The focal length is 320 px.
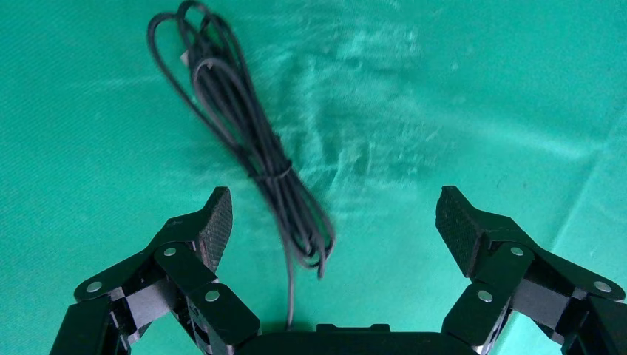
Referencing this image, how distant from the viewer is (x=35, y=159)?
0.16 m

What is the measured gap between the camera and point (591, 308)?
0.08 meters

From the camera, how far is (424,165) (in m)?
0.19

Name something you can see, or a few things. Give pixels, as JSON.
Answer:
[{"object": "mouse cable", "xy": [244, 140]}]

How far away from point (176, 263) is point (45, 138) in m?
0.12

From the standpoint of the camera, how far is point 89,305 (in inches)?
3.15

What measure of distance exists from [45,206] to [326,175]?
14.8 centimetres

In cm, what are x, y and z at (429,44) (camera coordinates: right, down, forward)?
(5.8, -7.0, 16.5)

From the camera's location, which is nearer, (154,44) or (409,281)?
(154,44)

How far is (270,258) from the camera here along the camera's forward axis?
0.640 feet

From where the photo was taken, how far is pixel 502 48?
0.560 feet

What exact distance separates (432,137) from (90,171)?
18.3cm

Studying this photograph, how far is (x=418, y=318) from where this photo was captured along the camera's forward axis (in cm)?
22.9

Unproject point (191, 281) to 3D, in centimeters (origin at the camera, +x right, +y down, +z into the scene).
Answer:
(-3.3, 2.7, 8.6)

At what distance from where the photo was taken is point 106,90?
0.15 metres

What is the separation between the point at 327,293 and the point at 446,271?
82 millimetres

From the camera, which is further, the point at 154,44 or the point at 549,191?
the point at 549,191
